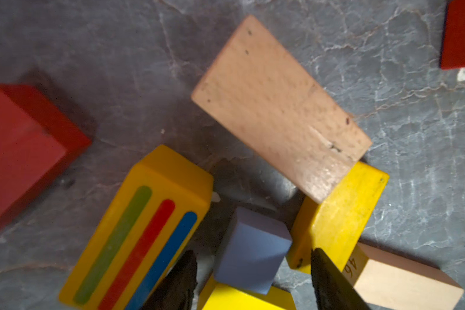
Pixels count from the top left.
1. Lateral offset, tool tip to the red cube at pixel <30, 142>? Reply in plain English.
3.1 inches to the left to line up with the red cube at pixel <30, 142>.
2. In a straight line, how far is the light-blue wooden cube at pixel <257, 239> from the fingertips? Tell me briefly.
About 0.4 inches straight-line.
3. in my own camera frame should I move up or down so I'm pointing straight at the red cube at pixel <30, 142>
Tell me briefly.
Up in the wrist-cam view.
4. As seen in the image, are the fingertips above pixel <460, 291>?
Yes.
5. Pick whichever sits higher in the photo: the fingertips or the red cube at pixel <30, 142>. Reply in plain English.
In the photo, the red cube at pixel <30, 142> appears higher than the fingertips.
